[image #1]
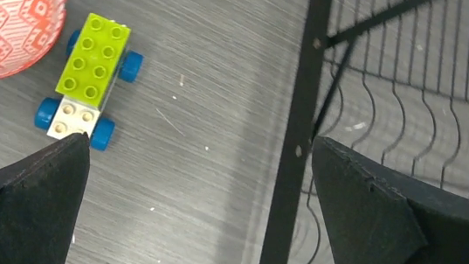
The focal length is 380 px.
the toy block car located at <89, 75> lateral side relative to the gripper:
Left.
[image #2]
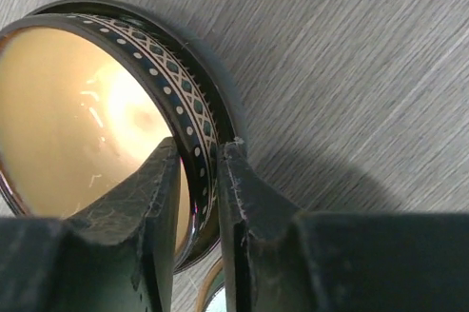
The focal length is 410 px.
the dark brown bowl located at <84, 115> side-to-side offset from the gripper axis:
5 centimetres left.
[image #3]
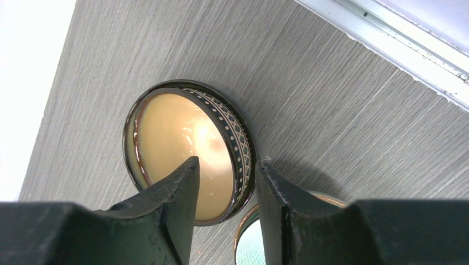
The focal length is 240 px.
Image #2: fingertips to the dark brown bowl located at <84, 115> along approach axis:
4 centimetres.
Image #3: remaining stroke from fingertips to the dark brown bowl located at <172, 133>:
5 centimetres.
